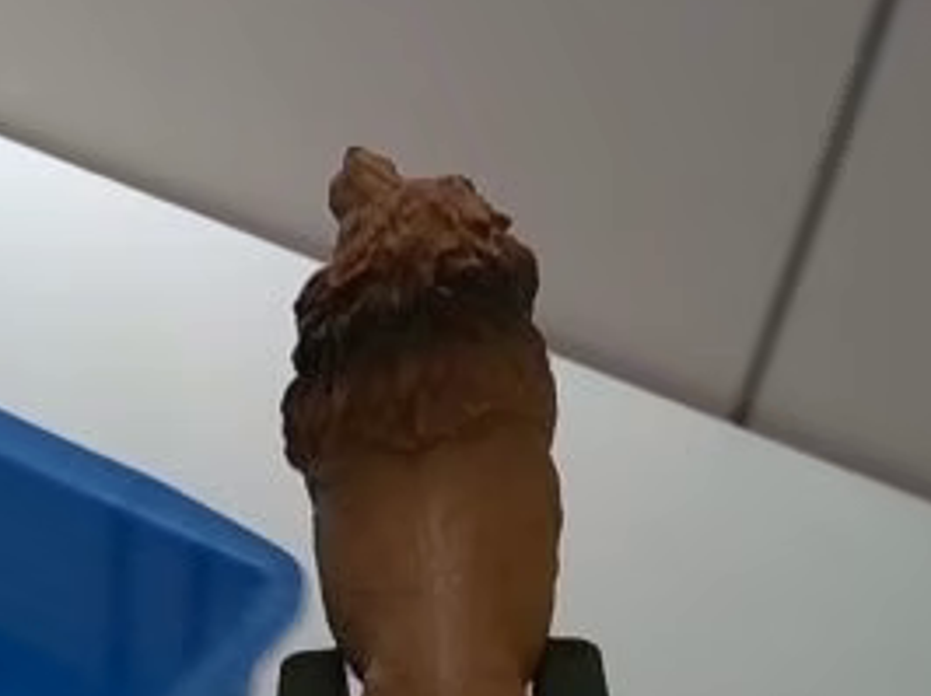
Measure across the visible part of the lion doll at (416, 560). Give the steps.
True span ≈ 2.9 cm
Opposite edges: (318, 566), (559, 552)
Apparent span = √((559 - 318)² + (566 - 552)²) = 241 px
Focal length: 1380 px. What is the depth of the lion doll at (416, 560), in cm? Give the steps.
Distance from the camera = focal length · true span / apparent span = 1380 · 2.9 / 241 = 16.6 cm
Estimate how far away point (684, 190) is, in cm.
50.3
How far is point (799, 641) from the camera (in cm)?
43.8
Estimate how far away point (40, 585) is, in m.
0.371
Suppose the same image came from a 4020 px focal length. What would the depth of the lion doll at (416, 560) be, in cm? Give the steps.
Distance from the camera = focal length · true span / apparent span = 4020 · 2.9 / 241 = 48.4 cm
